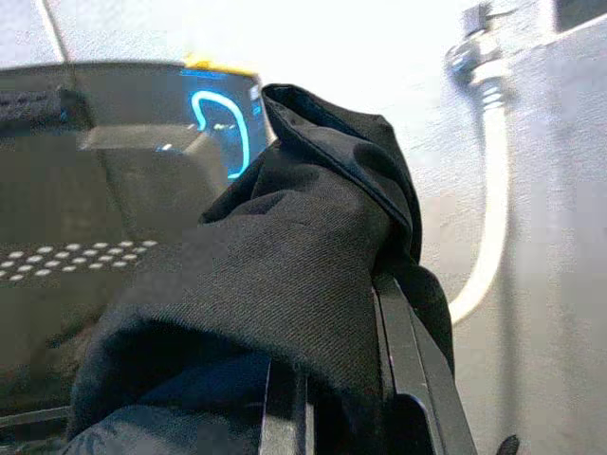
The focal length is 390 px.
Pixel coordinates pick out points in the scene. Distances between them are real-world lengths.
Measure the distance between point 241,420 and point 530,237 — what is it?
50.9 centimetres

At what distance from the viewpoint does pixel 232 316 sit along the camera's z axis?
6.4 cm

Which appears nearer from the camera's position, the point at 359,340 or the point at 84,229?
the point at 359,340

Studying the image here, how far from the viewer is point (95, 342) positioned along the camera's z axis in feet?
0.30

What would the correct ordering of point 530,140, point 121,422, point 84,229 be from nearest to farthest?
point 121,422, point 84,229, point 530,140

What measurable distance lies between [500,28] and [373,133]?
1.335 ft

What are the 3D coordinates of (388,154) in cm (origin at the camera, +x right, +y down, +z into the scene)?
(2.7, -2.2, 12.1)

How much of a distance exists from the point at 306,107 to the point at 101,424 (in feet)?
0.36

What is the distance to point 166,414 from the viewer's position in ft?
0.29

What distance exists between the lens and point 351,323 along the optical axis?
69mm

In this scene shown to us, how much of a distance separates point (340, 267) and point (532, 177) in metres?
0.48

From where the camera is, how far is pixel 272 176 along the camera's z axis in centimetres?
11.7

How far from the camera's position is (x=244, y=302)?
0.217ft

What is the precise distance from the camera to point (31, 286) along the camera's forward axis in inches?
13.58

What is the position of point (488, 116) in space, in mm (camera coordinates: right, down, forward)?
(213, -123, 441)

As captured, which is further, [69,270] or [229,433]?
[69,270]

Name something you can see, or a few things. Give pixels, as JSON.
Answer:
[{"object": "white hose", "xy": [492, 218]}]

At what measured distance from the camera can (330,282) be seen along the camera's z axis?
0.235 ft
